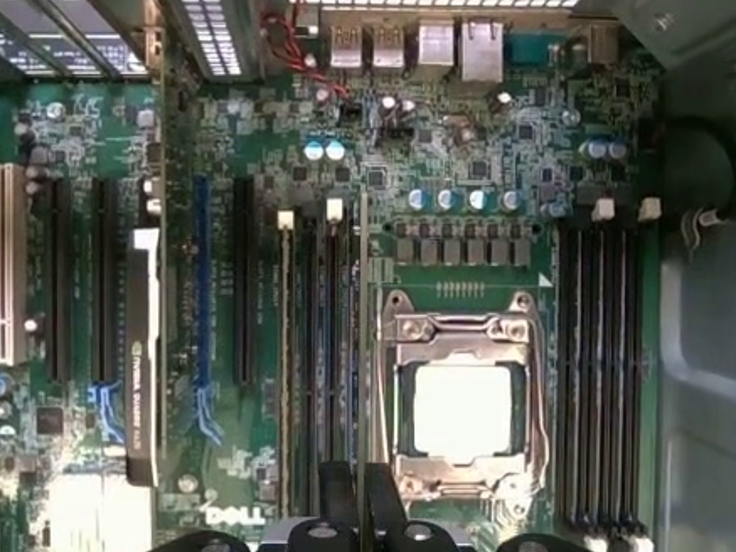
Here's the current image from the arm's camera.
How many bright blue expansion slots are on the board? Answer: One
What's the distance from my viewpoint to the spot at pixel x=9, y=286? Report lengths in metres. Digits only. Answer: 0.265
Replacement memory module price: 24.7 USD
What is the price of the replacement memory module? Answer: 24.7 USD
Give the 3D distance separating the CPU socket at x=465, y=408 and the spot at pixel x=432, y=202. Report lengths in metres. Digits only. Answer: 0.092
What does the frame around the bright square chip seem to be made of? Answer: It seems to be made of shiny silver metal.
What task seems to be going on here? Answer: A gripper seems to be handling a thin board, perhaps a memory module, inside an open computer.
